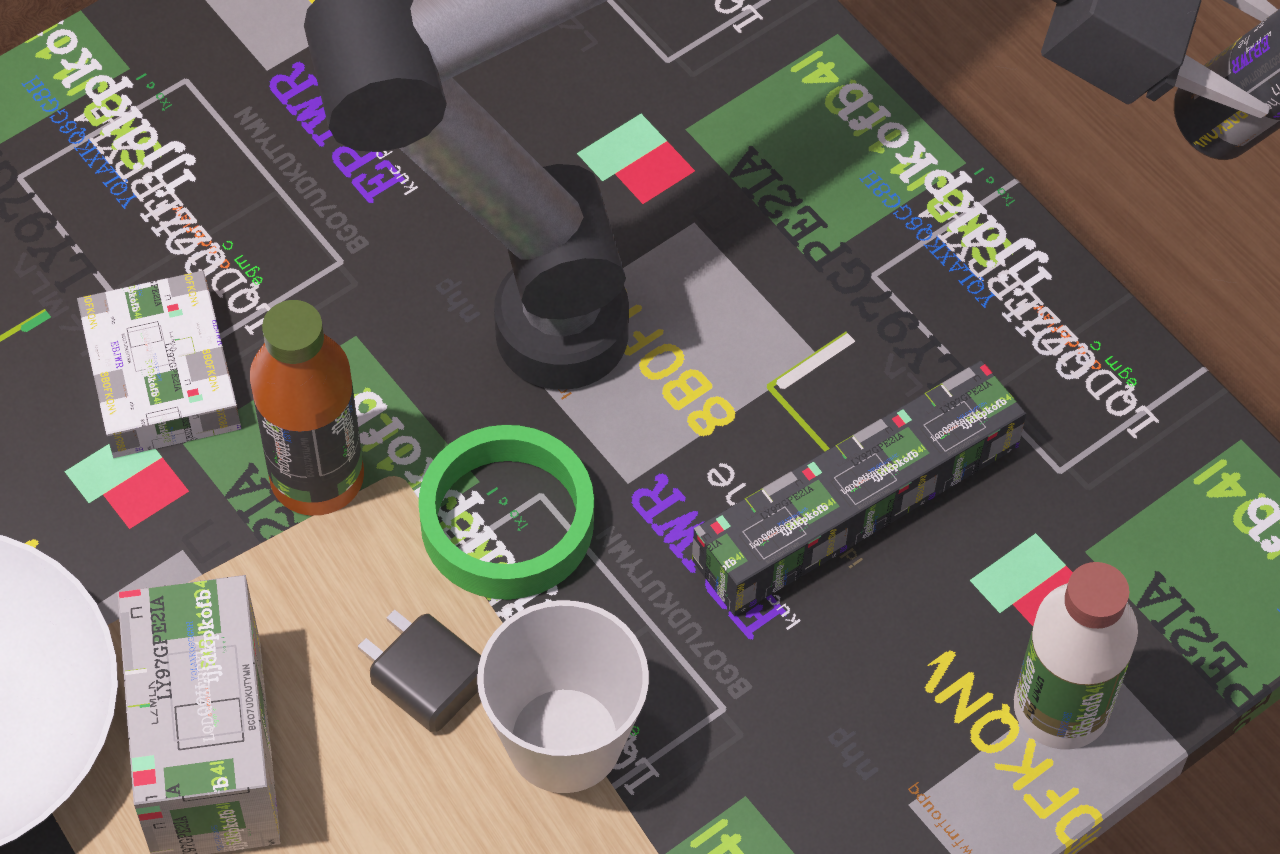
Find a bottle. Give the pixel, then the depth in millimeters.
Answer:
[306, 412], 1551 millimeters

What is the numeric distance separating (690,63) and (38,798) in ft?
1.926

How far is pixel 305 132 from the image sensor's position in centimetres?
177.4

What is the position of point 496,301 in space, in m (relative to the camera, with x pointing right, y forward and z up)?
(-0.079, 1.679, 0.069)

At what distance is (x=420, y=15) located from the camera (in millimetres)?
1444

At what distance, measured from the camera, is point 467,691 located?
157.8 cm

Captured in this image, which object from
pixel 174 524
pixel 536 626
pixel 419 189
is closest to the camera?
pixel 536 626

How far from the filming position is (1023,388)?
1692 millimetres

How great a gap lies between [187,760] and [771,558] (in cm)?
32.3

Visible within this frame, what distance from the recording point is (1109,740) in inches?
62.43

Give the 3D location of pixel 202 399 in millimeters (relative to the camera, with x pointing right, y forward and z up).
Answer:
(-238, 1650, 15)

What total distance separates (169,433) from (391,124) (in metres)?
0.294

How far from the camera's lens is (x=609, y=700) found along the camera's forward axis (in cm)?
157.8

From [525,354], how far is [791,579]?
7.56 inches

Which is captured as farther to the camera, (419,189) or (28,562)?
(419,189)

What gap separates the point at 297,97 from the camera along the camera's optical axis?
5.860 ft

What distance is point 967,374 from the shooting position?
165.2cm

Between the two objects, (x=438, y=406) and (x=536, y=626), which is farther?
(x=438, y=406)
